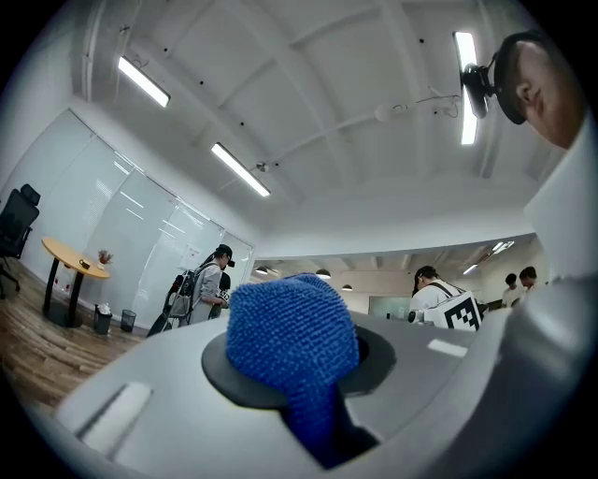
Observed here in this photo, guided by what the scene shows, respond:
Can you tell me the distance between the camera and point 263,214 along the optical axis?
13.440 feet

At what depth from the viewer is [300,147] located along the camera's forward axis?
2.533 meters

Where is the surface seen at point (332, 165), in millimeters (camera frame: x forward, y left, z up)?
(2778, -784, 1537)

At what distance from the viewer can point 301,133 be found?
226.5 cm

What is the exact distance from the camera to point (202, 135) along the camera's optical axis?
2.193 metres

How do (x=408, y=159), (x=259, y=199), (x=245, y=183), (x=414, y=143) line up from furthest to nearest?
1. (x=259, y=199)
2. (x=245, y=183)
3. (x=408, y=159)
4. (x=414, y=143)

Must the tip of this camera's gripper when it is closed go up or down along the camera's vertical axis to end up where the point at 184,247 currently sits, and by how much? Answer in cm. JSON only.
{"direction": "down", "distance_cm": 14.9}

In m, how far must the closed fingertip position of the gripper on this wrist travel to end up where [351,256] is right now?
2.558

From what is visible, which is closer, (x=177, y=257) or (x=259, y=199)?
(x=177, y=257)

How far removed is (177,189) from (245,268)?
92.19 inches

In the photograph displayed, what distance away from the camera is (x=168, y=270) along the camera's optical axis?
1.968 meters

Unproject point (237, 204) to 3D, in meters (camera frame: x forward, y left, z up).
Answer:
(3.403, 1.471, 0.828)

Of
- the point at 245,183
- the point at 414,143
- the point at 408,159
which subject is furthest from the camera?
the point at 245,183

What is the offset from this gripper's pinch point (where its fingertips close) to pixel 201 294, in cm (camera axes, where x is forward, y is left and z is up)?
(90.0, 79.8, -42.9)

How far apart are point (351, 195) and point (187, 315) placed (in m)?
3.402

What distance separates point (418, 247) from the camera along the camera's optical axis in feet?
5.799

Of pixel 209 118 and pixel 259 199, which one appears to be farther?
pixel 259 199

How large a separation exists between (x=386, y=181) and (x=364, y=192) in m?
0.525

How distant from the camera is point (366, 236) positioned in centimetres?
236.6

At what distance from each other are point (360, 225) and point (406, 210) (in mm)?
901

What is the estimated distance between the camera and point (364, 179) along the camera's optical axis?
289.1 cm

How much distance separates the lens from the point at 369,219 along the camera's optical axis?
247.9 centimetres

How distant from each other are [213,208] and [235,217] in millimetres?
611

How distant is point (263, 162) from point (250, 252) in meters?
2.406

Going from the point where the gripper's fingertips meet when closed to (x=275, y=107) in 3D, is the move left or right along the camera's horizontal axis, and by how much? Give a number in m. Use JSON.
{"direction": "left", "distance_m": 0.351}

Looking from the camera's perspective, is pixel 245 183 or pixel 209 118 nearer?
pixel 209 118

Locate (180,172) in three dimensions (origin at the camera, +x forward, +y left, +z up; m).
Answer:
(2.241, 2.316, 1.300)
